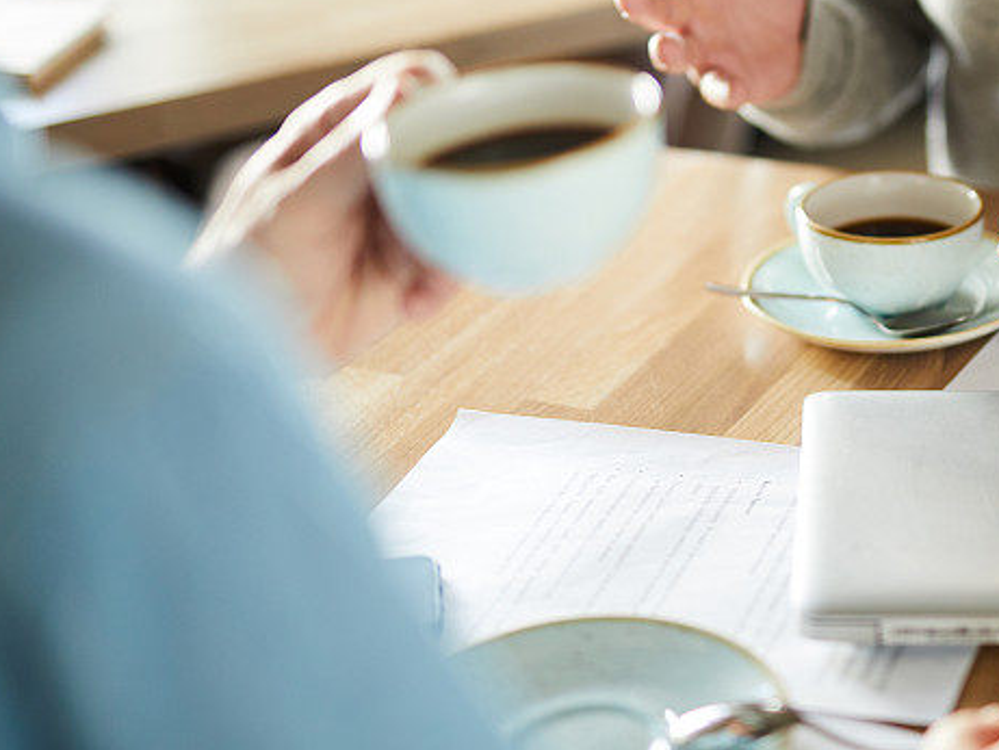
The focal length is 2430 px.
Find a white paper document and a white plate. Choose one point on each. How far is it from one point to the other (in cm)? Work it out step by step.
White paper document: at (638, 549), depth ≈ 100.8 cm
White plate: at (623, 714), depth ≈ 89.8 cm
Difference across the image ≈ 4.7 cm
Depth difference = 100.8 − 89.8 = 11.0 cm
Straight-line distance = √(difference across the image² + depth difference²) = √(4.7² + 11.0²) = 12.0 cm
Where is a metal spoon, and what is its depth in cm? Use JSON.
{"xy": [880, 321], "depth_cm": 117.0}
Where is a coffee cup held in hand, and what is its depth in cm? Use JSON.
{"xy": [521, 170], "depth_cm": 83.9}
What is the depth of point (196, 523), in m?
0.642
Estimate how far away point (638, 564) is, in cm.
99.8
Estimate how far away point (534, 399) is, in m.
1.131
